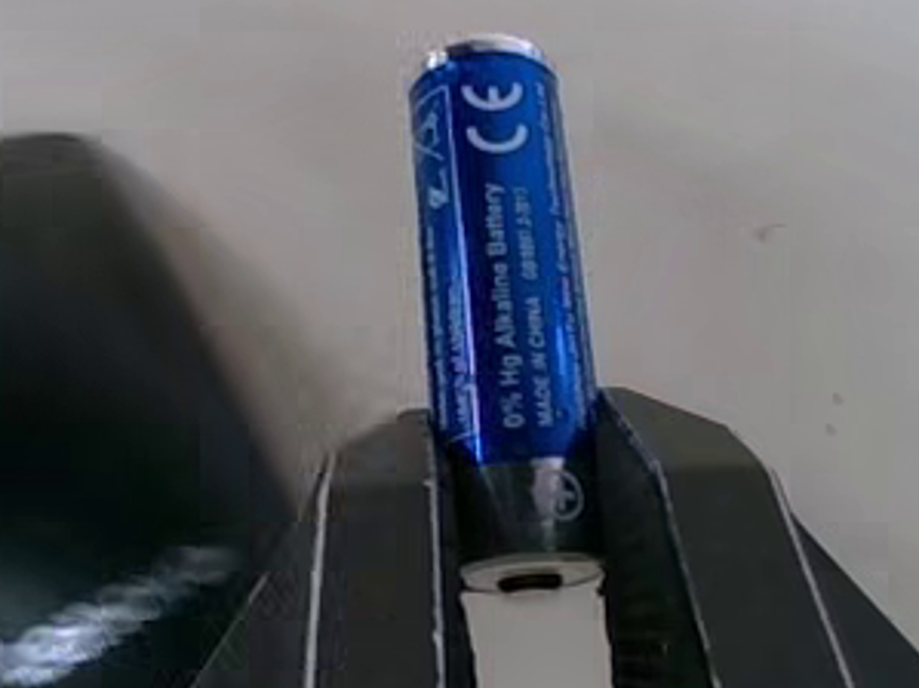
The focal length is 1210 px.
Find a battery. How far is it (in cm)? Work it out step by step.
Pixel: (496, 253)
Edges: (424, 319), (583, 308)
Apparent size = sqrt((583 - 424)^2 + (319 - 308)^2) = 159 px
Real size ≈ 1.3 cm
Distance = focal length * real size / apparent size = 1210 * 1.3 / 159 = 9.9 cm
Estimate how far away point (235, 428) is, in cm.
14.9
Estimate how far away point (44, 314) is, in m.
0.154
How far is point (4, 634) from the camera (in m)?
0.136
